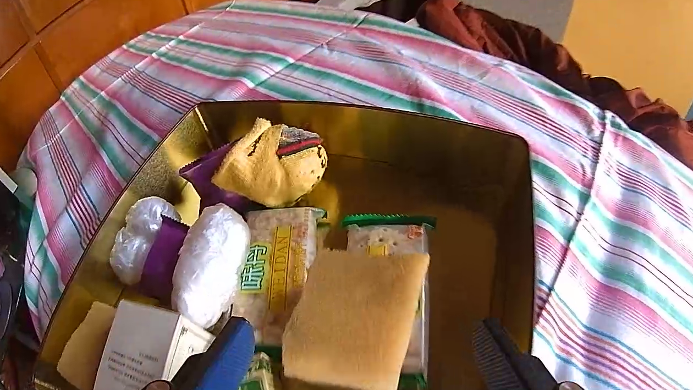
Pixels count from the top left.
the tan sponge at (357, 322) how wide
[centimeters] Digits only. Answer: 5.3
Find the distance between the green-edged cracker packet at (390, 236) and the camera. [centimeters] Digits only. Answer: 20.7
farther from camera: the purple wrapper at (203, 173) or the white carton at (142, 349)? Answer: purple wrapper
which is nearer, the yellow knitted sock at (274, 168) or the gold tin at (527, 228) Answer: gold tin
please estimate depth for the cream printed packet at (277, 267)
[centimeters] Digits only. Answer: 19.8
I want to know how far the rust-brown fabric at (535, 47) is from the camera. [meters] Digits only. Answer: 0.386
